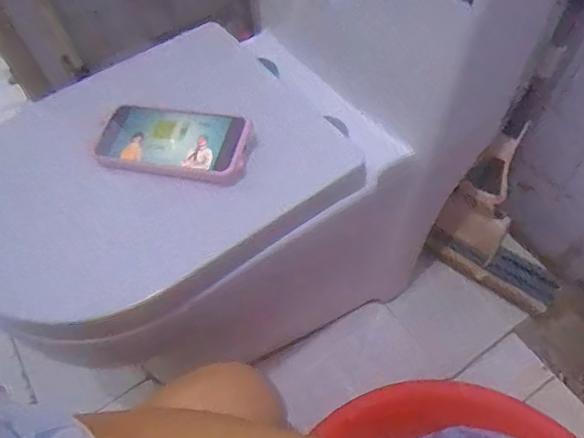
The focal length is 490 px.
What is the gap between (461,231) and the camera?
912 mm

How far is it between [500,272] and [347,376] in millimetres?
344

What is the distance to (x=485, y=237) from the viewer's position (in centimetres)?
90.2

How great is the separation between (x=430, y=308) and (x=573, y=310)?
10.48 inches

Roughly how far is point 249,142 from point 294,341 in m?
0.505

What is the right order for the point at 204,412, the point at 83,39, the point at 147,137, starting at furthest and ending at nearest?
the point at 83,39 → the point at 147,137 → the point at 204,412

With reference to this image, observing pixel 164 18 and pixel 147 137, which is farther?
pixel 164 18

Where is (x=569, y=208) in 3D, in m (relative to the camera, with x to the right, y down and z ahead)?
(0.487, -0.019, 0.865)

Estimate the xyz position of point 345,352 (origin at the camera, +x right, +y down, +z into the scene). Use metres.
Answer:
(0.099, 0.247, 0.913)

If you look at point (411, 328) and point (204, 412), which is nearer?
point (204, 412)

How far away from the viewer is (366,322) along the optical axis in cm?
93.5

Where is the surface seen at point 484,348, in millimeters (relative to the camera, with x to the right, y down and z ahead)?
(349, 235, 891)

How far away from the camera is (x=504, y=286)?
918 mm

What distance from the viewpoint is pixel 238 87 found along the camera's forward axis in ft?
2.430

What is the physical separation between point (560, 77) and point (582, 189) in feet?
0.714

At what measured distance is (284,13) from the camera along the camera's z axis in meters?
0.970

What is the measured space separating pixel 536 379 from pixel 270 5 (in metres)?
0.868

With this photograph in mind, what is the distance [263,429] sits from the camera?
32.6 cm

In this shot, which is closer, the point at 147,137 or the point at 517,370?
the point at 147,137

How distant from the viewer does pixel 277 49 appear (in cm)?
74.7

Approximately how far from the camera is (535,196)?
3.004ft

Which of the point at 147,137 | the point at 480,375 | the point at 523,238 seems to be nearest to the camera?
the point at 147,137

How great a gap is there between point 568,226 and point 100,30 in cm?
116.3
